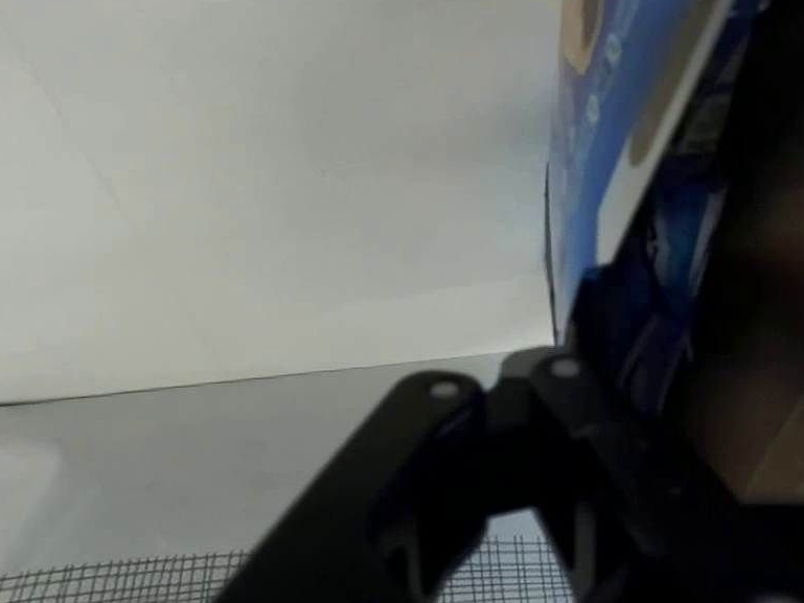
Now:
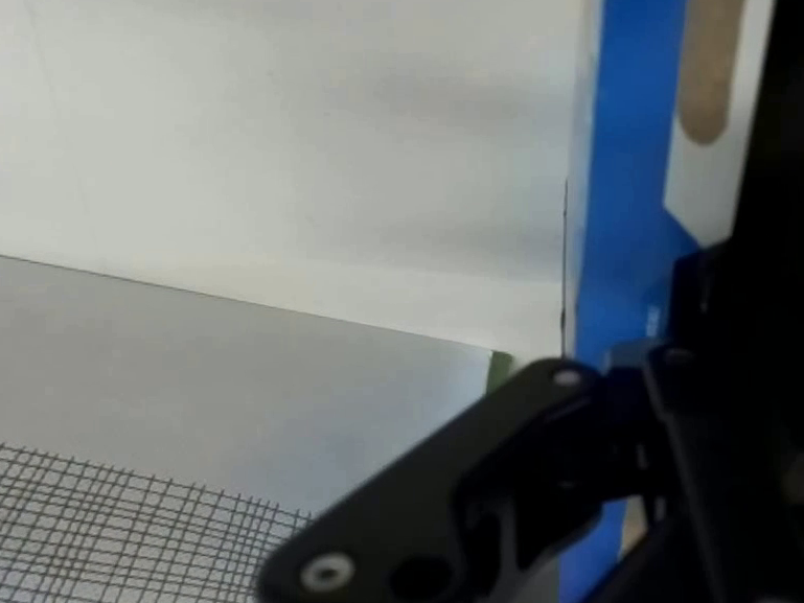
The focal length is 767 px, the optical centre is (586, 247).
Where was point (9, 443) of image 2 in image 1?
[215, 550]
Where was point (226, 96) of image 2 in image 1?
[288, 201]
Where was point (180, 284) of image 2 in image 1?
[293, 368]
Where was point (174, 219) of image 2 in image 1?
[273, 317]
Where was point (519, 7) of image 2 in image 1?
[523, 48]
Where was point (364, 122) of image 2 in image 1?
[414, 187]
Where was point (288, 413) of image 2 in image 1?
hidden
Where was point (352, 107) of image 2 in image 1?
[400, 177]
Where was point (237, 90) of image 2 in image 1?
[297, 193]
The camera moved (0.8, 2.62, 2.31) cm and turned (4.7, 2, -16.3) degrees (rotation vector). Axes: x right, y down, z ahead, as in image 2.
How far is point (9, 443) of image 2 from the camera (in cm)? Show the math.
Match in image 1: (215, 550)
Lens distortion: small
Without the rotation = (215, 550) rotated by (-4.7, -2, 16.3) degrees = (86, 503)
Parallax in x = 86 − 9 = 77 px
Pixels from centre = 86 − 586 = -500 px
Depth = (focal length × move right − pixels from centre × move ahead) / parallax = (767 × 0.8 − (-500) × 2.31) / 77 = (613.6 − (-1155)) / 77 = 1768.6 / 77 = 23.0 cm
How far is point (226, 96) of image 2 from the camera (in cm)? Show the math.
Match in image 1: (288, 201)
Lens distortion: small
Without the rotation = (288, 201) rotated by (-4.7, -2, 16.3) degrees = (275, 177)
Parallax in y = 177 − 96 = 81 px
Pixels from centre = 177 − 247 = -70 px
Depth = (focal length × move down − pixels from centre × move ahead) / parallax = (767 × 2.62 − (-70) × 2.31) / 81 = (2009.54 − (-161.7)) / 81 = 2171.24 / 81 = 26.8 cm
